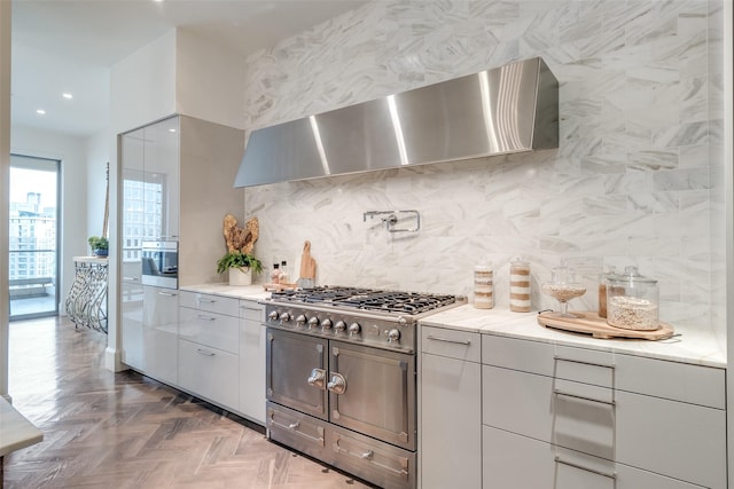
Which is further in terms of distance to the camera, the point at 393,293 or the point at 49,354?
the point at 49,354

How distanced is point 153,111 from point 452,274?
3.10 metres

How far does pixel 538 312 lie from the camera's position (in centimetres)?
217

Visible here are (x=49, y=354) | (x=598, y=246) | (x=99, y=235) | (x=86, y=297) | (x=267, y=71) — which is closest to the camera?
(x=598, y=246)

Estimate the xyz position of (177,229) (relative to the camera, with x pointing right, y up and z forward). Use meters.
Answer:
(-1.68, 0.13, 3.36)

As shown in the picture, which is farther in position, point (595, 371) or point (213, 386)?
point (213, 386)

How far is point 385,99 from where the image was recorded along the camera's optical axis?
2414 mm

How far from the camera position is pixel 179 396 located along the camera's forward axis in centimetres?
333

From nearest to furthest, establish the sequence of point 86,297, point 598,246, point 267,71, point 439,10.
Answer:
point 598,246, point 439,10, point 267,71, point 86,297

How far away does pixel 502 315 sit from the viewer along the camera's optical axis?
2088mm

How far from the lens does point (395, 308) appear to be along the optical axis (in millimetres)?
2096

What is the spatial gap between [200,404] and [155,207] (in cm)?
183

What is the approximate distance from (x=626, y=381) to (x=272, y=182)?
2.58 m

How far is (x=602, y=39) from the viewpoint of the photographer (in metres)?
2.03

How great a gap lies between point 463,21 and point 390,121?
0.86 meters

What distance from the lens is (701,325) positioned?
1768mm

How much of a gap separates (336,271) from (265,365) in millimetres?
917

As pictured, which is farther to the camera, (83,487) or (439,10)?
(439,10)

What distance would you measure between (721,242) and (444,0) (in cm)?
216

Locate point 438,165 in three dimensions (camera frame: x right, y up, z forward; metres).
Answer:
(0.49, 0.54, 2.60)

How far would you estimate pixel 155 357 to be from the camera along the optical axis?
11.6 ft

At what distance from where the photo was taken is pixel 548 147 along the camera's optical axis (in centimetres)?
208

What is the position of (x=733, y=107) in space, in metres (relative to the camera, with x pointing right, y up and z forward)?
(1.13, 0.42, 1.17)
